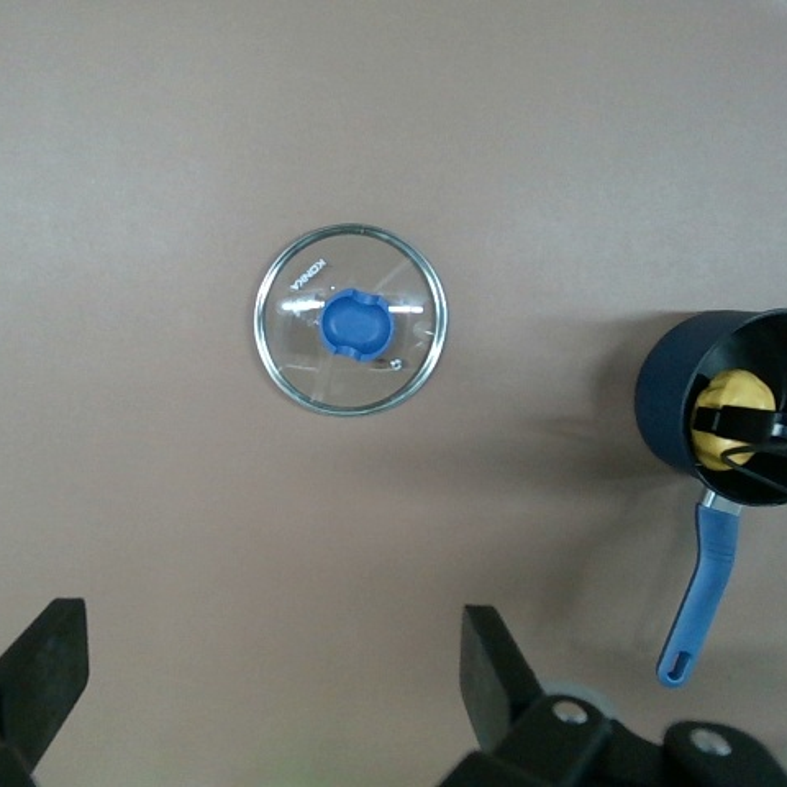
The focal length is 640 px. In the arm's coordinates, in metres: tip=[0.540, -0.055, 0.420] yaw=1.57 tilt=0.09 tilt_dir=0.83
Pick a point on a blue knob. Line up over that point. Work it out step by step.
Blue knob: at (354, 318)
Where the gripper would land: (274, 401)
Gap right in the image ≈ 0.068 m
Gap up in the image ≈ 0.075 m
Image right, in the arm's axes = (cos(yaw), sin(yaw)) = (cos(1.57), sin(1.57)) = (0.001, 1.000)
Image up, in the arm's axes = (-sin(yaw), cos(yaw)) = (-1.000, 0.001)
Move = gap right × image right + gap up × image up = 0.068 × (0.001, 1.000) + 0.075 × (-1.000, 0.001) = (-0.075, 0.068) m
Target = tip + move = (0.540, -0.055) + (-0.075, 0.068) = (0.465, 0.013) m
Length of the move = √((-0.075)² + 0.068²) = 0.101 m
Already lined up (within 0.02 m)? 0.101 ≥ 0.02, so no
